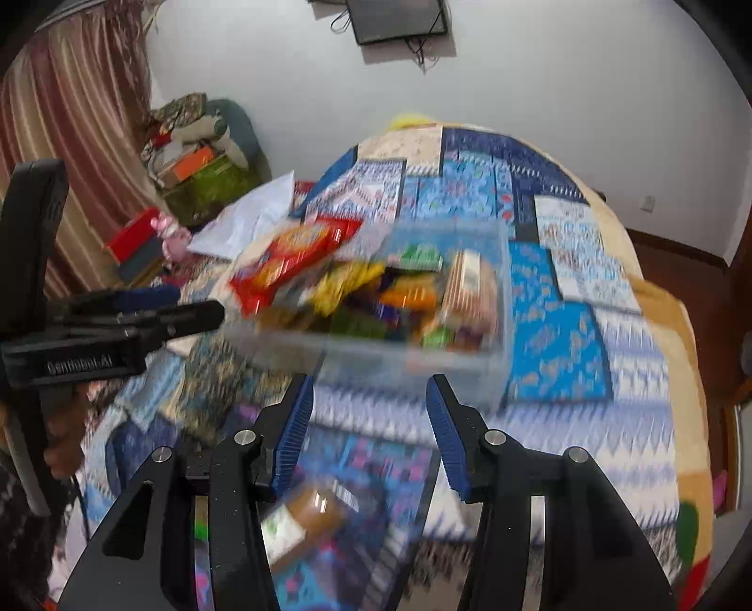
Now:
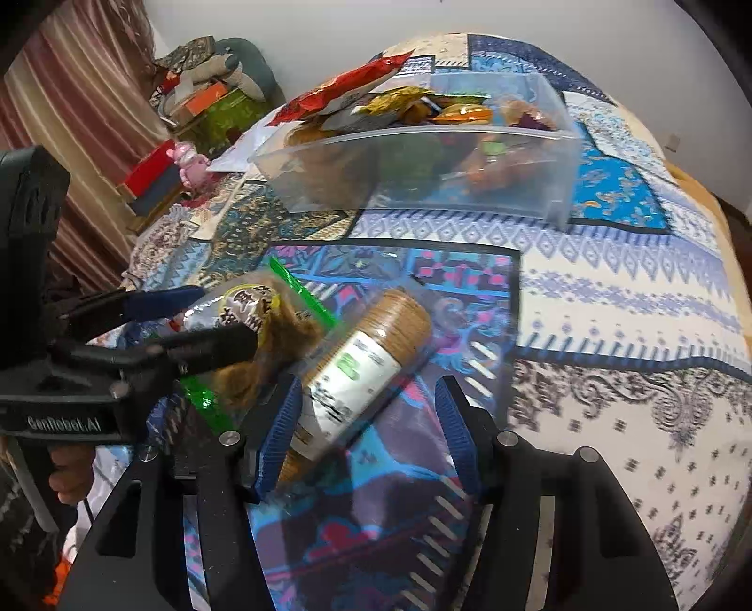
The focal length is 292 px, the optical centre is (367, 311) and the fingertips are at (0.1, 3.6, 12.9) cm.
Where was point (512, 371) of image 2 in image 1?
[415, 550]
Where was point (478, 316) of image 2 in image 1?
[394, 504]
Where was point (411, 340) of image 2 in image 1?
[327, 525]
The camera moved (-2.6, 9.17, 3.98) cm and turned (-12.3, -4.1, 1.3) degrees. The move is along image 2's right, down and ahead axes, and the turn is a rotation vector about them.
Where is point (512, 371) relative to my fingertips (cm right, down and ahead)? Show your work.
In image 1: (415, 550)
Lens distortion: too large to triangulate
Depth ≈ 13.0 cm
Right of the camera ≈ 7.2 cm
Down from the camera ≈ 2.9 cm
Offset = (right, down, depth) - fingertips = (7.2, 2.9, 13.0) - (0.1, 3.6, 12.9) = (7.1, -0.7, 0.1) cm
Between the fingers? no
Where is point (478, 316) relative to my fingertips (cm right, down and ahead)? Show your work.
In image 1: (394, 504)
Lens distortion: too large to triangulate
Depth ≈ 15.1 cm
Right of the camera ≈ 6.0 cm
Down from the camera ≈ 0.2 cm
Offset = (right, down, depth) - fingertips = (6.0, 0.2, 15.1) - (0.1, 3.6, 12.9) = (5.9, -3.4, 2.2) cm
Between the fingers? no
